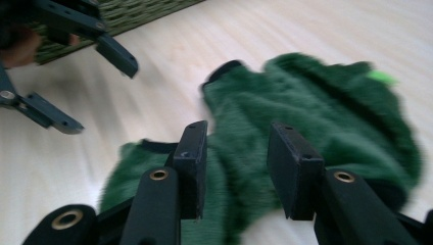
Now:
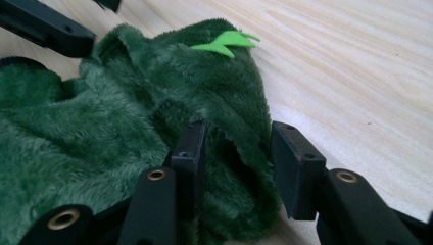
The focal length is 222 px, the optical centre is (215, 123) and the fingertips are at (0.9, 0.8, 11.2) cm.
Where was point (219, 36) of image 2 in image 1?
[370, 72]
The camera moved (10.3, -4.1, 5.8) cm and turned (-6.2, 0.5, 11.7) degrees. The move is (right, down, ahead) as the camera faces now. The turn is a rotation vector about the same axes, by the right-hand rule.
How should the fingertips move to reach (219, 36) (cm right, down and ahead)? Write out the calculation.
Match in image 1: (370, 72)
Lens distortion: small
Corrected for the turn = (370, 72) rotated by (6.2, -0.5, -11.7) degrees = (357, 15)
Shift in x = 357 - 219 = 138 px
Pixels from centre = 357 - 215 = 142 px
Depth = (focal length * move right - pixels from centre * move ahead) / shift = (222 * 10.3 - 142 * 5.8) / 138 = (2286.6 - 823.6) / 138 = 1463 / 138 = 10.6 cm
Right of the camera = (x - centre x) * depth / focal length = (219 - 215) * 10.6 / 222 = 0.2 cm
Down from the camera = (y - centre y) * depth / focal length = (36 - 123) * 10.6 / 222 = -4.2 cm
From the fingertips = (right, down, depth) - fingertips = (0.2, -4.2, 10.6) - (0.9, 0.8, 11.2) = (-0.7, -5.0, -0.6) cm
If I closed now, would that point be between the fingertips? no
